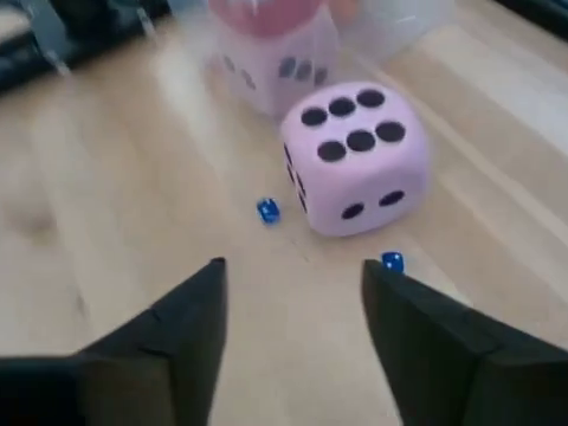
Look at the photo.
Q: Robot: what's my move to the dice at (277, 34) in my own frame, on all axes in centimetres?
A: 0 centimetres to the left, 8 centimetres up and 20 centimetres forward.
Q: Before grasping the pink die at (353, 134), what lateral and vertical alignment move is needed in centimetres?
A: 4 centimetres to the right and 2 centimetres up.
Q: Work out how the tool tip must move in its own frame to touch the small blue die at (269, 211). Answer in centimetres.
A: 1 centimetre to the left, 5 centimetres down and 18 centimetres forward.
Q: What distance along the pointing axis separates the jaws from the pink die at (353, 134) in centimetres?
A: 14 centimetres.
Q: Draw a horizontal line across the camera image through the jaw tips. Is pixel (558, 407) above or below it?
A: Pixel (558, 407) appears below the jaw tips in the camera image.
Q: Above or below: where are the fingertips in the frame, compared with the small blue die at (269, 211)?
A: The fingertips appear below the small blue die at (269, 211) in the frame.
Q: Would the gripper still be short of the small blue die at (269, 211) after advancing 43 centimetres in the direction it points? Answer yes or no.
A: No.
